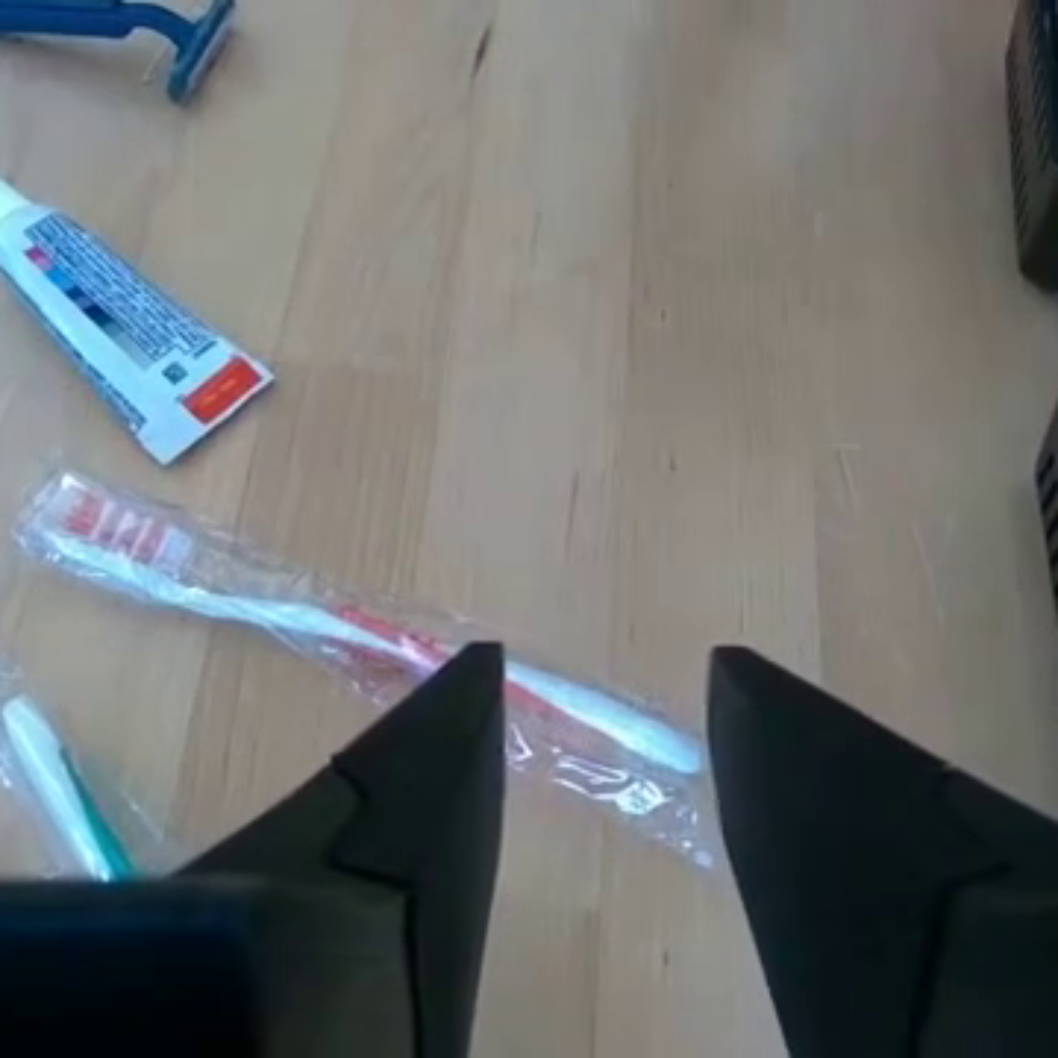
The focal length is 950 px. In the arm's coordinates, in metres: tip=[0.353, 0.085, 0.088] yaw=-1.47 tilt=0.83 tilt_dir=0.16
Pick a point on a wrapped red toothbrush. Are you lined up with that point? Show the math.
Wrapped red toothbrush: at (327, 636)
Where the gripper would land if it went straight down: (608, 832)
Error right in the image ~ -0.061 m
Error up in the image ~ 0.040 m
Image right, in the arm's axes = (cos(yaw), sin(yaw)) = (cos(-1.47), sin(-1.47)) = (0.101, -0.995)
Image up, in the arm's axes = (-sin(yaw), cos(yaw)) = (0.995, 0.101)
Move = error right * image right + error up * image up = -0.061 * (0.101, -0.995) + 0.040 * (0.995, 0.101) = (0.034, 0.065) m
Goal = tip + move = (0.353, 0.085) + (0.034, 0.065) = (0.387, 0.150) m
Distance to move = sqrt(0.034**2 + 0.065**2) = 0.073 m
Lined up (within 0.02 m)? 0.073 >= 0.02, so no
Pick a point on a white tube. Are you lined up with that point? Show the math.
White tube: at (119, 318)
Where the gripper would land if it went straight down: (608, 832)
Error right in the image ~ -0.124 m
Error up in the image ~ 0.127 m
Image right, in the arm's axes = (cos(yaw), sin(yaw)) = (cos(-1.47), sin(-1.47)) = (0.101, -0.995)
Image up, in the arm's axes = (-sin(yaw), cos(yaw)) = (0.995, 0.101)
Move = error right * image right + error up * image up = -0.124 * (0.101, -0.995) + 0.127 * (0.995, 0.101) = (0.114, 0.136) m
Goal = tip + move = (0.353, 0.085) + (0.114, 0.136) = (0.467, 0.221) m
Distance to move = sqrt(0.114**2 + 0.136**2) = 0.177 m
Lined up (within 0.02 m)? 0.177 >= 0.02, so no
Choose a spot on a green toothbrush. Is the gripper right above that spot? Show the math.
Green toothbrush: at (48, 771)
Where the gripper would land if it went straight down: (608, 832)
Error right in the image ~ -0.118 m
Error up in the image ~ 0.011 m
Image right, in the arm's axes = (cos(yaw), sin(yaw)) = (cos(-1.47), sin(-1.47)) = (0.101, -0.995)
Image up, in the arm's axes = (-sin(yaw), cos(yaw)) = (0.995, 0.101)
Move = error right * image right + error up * image up = -0.118 * (0.101, -0.995) + 0.011 * (0.995, 0.101) = (-0.001, 0.119) m
Goal = tip + move = (0.353, 0.085) + (-0.001, 0.119) = (0.352, 0.204) m
Distance to move = sqrt((-0.001)**2 + 0.119**2) = 0.119 m
Lined up (within 0.02 m)? 0.119 >= 0.02, so no
